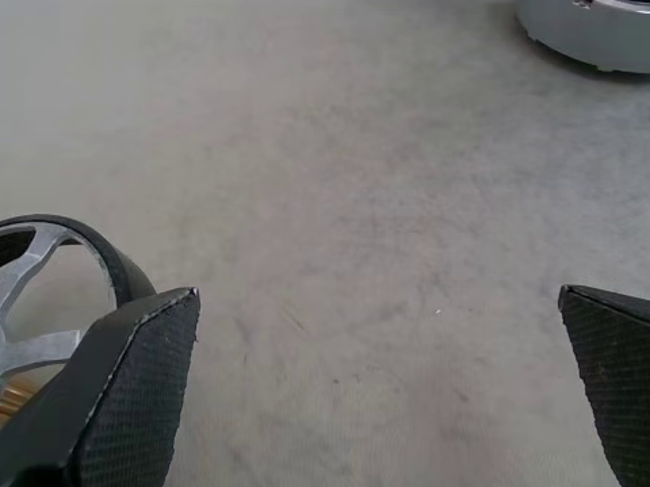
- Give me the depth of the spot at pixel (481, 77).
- About 21.1 centimeters
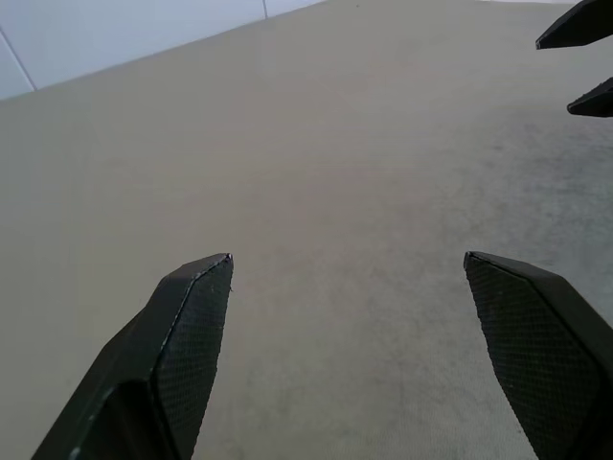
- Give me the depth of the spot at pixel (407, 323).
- About 15.6 centimeters
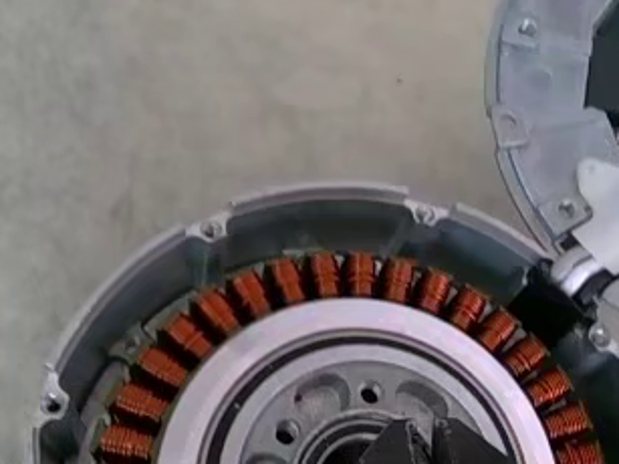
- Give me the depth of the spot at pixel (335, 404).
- About 11.4 centimeters
